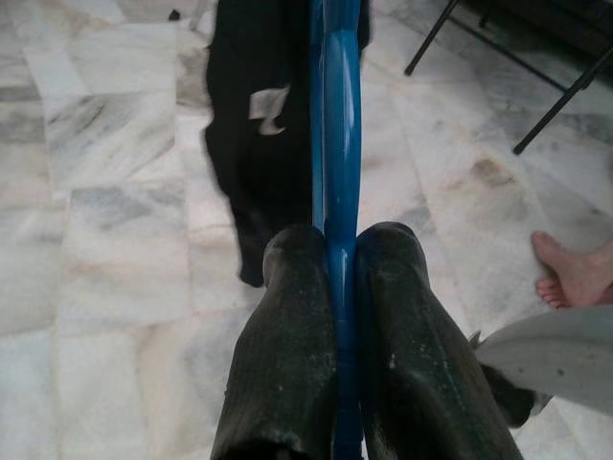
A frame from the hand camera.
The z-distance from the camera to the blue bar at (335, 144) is 8.3 centimetres.
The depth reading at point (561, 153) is 107.8 centimetres.
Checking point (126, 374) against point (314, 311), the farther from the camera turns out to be point (126, 374).
